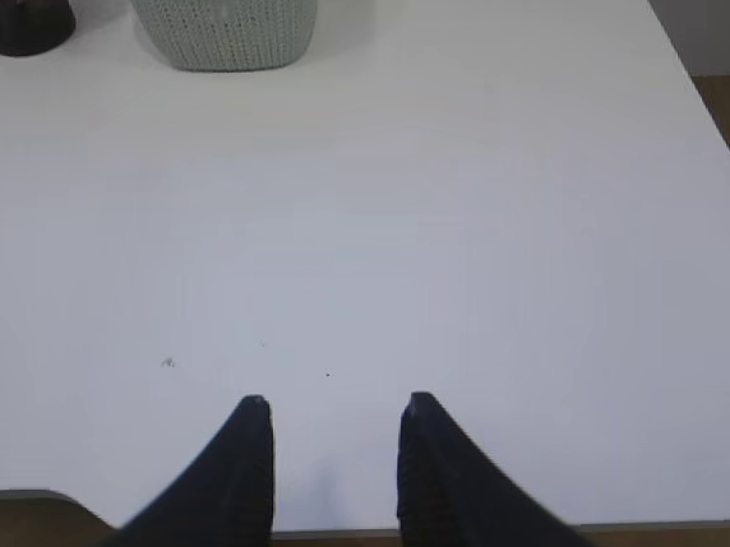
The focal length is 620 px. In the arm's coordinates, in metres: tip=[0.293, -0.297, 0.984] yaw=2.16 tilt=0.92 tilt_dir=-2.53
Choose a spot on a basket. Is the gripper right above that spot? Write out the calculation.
Basket: pixel (222, 32)
Where the gripper would land: (339, 541)
Error right in the picture ≈ -0.083 m
Error up in the picture ≈ 0.365 m
Picture right, in the arm's axes = (cos(yaw), sin(yaw)) = (cos(2.16), sin(2.16)) = (-0.556, 0.831)
Picture up, in the arm's axes = (-sin(yaw), cos(yaw)) = (-0.831, -0.556)
Move = error right × picture right + error up × picture up = -0.083 × (-0.556, 0.831) + 0.365 × (-0.831, -0.556) = (-0.257, -0.272) m
Target = tip + move = (0.293, -0.297) + (-0.257, -0.272) = (0.036, -0.569) m
Length of the move = √((-0.257)² + (-0.272)²) = 0.374 m
Lined up (within 0.02 m)? 0.374 ≥ 0.02, so no
